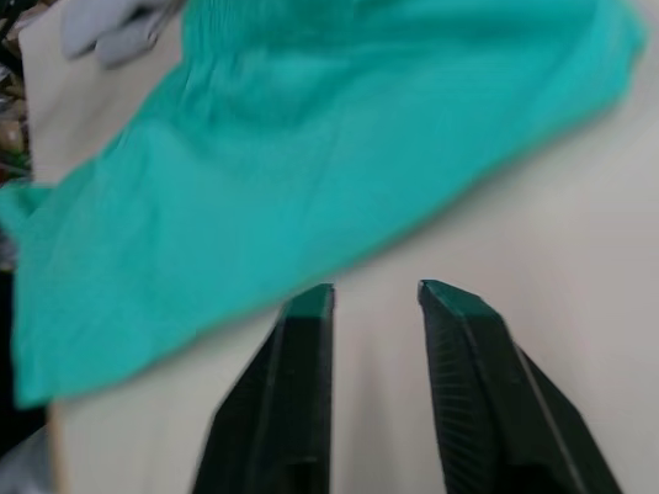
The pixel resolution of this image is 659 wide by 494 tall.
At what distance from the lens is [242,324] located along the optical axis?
0.594ft

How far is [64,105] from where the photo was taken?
1.285 ft

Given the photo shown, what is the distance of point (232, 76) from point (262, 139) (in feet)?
0.17

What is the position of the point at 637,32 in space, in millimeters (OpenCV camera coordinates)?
(99, -69, 148)

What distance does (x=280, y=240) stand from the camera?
188mm

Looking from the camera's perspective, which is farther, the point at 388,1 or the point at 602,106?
the point at 388,1

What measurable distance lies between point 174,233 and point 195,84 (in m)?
0.10

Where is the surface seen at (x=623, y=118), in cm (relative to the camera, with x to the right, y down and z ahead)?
(8.8, -3.8, 13.8)

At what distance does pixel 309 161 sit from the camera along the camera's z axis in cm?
20.2

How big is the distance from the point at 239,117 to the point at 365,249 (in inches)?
4.58

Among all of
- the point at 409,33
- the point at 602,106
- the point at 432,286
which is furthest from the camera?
the point at 409,33

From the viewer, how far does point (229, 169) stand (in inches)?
8.87

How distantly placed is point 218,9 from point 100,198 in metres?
0.12

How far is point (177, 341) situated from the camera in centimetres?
19.0

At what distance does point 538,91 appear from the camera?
0.15 meters

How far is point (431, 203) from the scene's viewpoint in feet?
0.51
